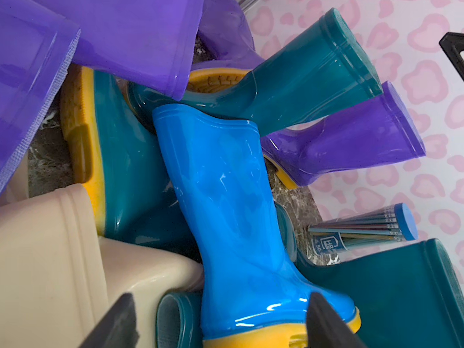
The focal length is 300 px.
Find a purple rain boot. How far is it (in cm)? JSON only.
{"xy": [366, 136], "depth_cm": 48.7}
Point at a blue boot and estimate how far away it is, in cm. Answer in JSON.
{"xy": [257, 290], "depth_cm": 27.4}
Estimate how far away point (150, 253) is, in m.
0.266
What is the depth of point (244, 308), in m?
0.258
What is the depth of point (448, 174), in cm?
65.5
